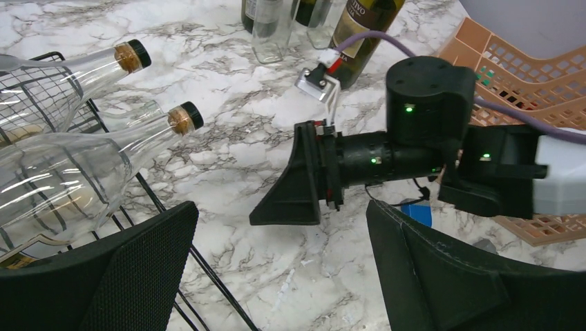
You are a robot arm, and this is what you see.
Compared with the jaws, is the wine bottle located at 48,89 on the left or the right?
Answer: left
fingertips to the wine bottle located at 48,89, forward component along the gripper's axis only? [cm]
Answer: 17.5 cm
